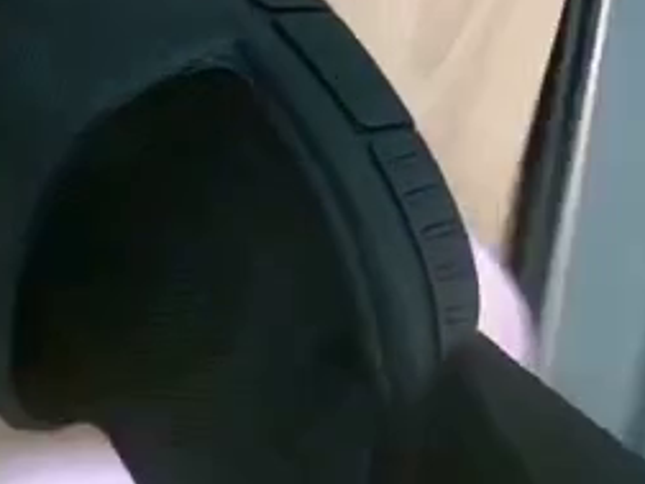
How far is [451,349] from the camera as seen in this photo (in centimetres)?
9.7

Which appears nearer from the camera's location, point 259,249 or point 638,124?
point 259,249

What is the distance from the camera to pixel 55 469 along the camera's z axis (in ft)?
1.009

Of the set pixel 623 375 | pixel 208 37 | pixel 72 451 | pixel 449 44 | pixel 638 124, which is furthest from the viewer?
pixel 623 375

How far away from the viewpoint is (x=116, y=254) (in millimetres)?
106

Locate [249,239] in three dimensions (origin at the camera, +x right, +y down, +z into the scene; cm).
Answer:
(-0.9, 0.0, 9.8)

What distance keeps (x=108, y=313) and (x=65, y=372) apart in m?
0.014

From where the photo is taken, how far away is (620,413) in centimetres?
173.4

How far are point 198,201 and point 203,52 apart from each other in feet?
0.058

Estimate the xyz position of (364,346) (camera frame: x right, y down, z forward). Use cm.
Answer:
(0.5, 1.2, 9.4)

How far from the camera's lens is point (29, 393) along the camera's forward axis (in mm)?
118

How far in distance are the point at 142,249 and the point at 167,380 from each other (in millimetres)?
18

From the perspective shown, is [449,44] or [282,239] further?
[449,44]

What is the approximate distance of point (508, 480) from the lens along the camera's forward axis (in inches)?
2.87

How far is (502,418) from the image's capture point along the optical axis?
0.079 m

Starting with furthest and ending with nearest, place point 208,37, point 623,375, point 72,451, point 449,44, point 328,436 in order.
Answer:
point 623,375 > point 449,44 > point 72,451 > point 208,37 > point 328,436

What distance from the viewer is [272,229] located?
97mm

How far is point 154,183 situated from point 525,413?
51 mm

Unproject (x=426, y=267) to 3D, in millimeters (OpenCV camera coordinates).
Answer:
(12, 3, 96)

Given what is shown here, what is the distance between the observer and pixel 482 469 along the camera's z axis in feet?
0.263

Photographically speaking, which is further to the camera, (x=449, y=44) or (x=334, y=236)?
(x=449, y=44)

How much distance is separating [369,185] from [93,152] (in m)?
0.033
